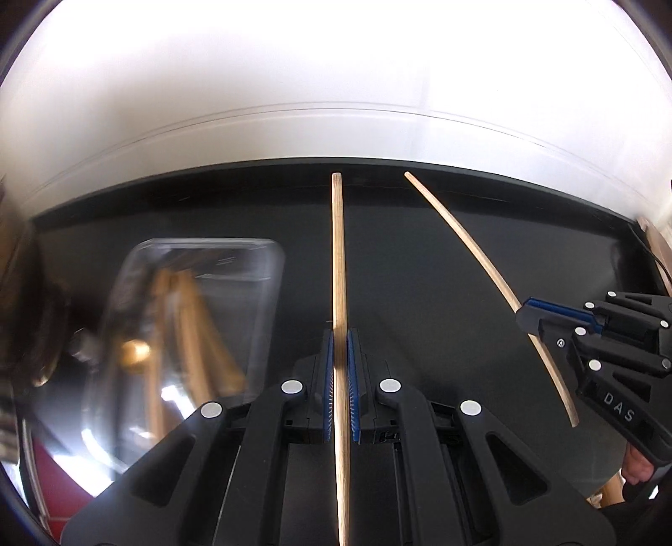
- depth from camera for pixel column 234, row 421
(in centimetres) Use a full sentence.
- By my estimate, pixel column 234, row 421 is 6.8 centimetres from the camera.
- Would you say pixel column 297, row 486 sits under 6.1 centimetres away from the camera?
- No.
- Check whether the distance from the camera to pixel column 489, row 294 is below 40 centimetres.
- Yes.
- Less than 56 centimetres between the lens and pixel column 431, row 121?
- Yes.
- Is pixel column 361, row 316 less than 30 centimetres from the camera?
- Yes.
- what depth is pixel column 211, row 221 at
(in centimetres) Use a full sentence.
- The depth of pixel column 211, row 221 is 29.8 centimetres.
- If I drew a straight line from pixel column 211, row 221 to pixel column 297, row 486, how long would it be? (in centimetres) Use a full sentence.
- The real-world distance between pixel column 211, row 221 and pixel column 297, row 486 is approximately 30.6 centimetres.
